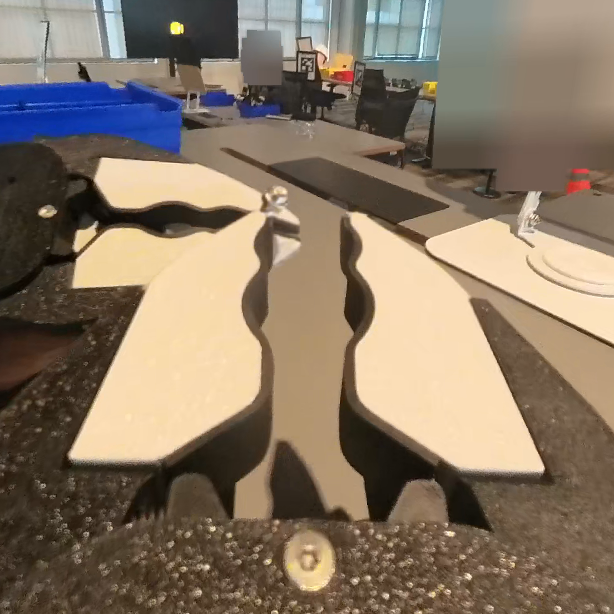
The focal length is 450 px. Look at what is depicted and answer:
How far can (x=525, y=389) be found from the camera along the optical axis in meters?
0.075

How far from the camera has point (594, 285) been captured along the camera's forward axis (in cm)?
35.2

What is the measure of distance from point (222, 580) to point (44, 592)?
18 millimetres

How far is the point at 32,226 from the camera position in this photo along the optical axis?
17.5 cm

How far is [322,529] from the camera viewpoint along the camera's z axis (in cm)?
5.5

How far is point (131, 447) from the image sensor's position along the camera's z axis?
6.7cm

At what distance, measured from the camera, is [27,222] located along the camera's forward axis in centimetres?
17.5

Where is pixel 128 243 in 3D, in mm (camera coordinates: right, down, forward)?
(-73, -28, 181)

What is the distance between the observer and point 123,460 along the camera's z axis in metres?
0.066

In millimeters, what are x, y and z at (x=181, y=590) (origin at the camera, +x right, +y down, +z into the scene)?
(-13, 28, 51)

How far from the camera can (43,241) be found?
173mm

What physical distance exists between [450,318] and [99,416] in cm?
6.3

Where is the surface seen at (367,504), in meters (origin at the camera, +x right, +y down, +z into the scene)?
(0.026, 0.080, 0.204)

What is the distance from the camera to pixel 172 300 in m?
0.090
